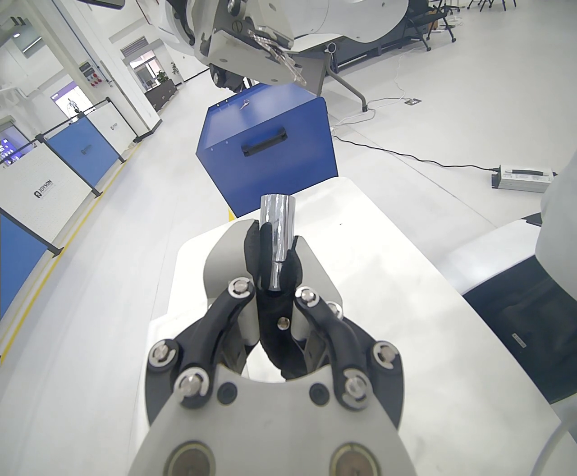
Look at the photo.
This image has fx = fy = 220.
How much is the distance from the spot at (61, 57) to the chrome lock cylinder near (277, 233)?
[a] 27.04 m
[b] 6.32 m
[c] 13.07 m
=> [b] 6.32 m
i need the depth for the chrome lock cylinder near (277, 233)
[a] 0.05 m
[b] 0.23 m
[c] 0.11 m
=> [c] 0.11 m
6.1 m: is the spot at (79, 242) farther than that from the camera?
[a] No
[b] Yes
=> [a] No
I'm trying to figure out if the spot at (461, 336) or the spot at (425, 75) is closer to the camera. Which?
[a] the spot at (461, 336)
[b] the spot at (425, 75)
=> [a] the spot at (461, 336)
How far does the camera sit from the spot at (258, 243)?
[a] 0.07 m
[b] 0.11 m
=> [b] 0.11 m
